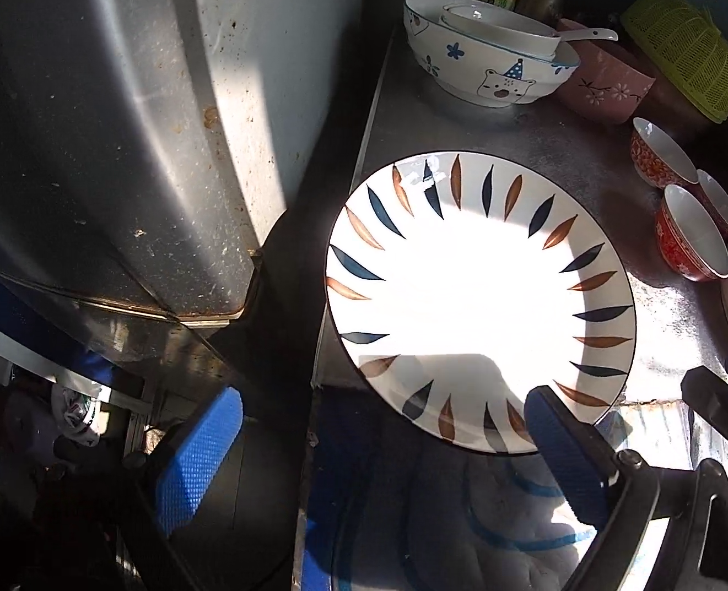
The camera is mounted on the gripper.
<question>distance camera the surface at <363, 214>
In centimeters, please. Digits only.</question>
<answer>18.1</answer>
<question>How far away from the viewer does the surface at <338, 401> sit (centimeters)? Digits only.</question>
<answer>16.7</answer>
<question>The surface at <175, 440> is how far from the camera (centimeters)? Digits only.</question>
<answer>7.4</answer>
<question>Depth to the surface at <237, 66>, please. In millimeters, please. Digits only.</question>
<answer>112</answer>
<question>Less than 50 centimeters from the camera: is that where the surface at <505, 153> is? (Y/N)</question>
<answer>Y</answer>
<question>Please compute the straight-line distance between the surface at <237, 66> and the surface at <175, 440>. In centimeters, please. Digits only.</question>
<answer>13.9</answer>
